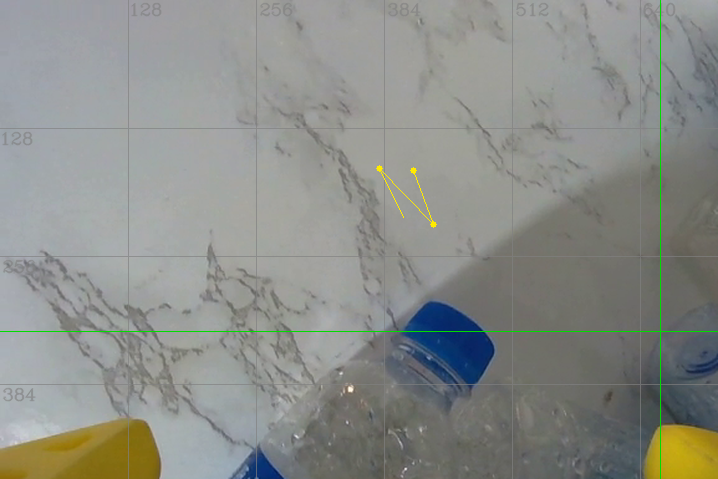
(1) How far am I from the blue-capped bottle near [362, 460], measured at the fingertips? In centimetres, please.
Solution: 4.3 cm.
